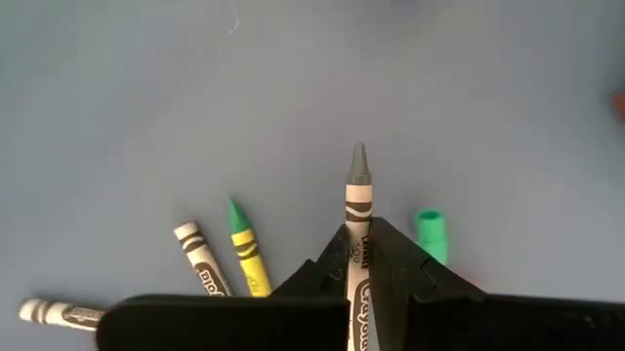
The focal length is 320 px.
Q1. What distance is the spot at pixel (55, 334) from the camera at? Use mm.
A1. Around 142 millimeters.

Q2. Which has the lower depth value, the grey-tipped crayon near (359, 211) or the spot at pixel (425, 162)?
A2. The grey-tipped crayon near (359, 211).

Q3. Depth of the spot at pixel (3, 113) from the viewer? Use mm.
A3. Around 135 millimeters.

Q4. How far are the spot at pixel (38, 253) and the spot at pixel (3, 113) from each other? Use mm.
A4. Around 63 millimeters.

Q5. Depth to the spot at pixel (381, 205), please. Use mm.
A5. Around 133 millimeters.

